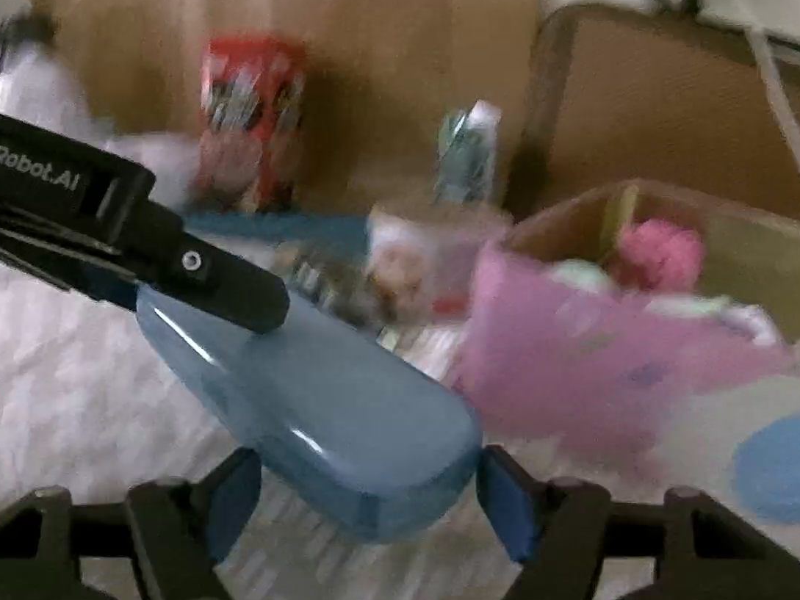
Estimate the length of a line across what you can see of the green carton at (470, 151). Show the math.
Physical size ≈ 5.8 cm
Edge pixels: (437, 149), (497, 153)
Size in the image = √((497 − 437)² + (153 − 149)²) = 60 px
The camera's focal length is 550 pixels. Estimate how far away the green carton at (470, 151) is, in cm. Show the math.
Depth = focal length × physical size / size in the image = 550 × 5.8 / 60 = 53.2 cm
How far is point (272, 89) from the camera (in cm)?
50.6
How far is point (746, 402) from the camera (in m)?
0.153
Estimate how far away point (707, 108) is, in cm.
42.8
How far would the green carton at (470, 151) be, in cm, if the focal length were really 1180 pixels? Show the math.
Depth = focal length × physical size / size in the image = 1180 × 5.8 / 60 = 114.1 cm
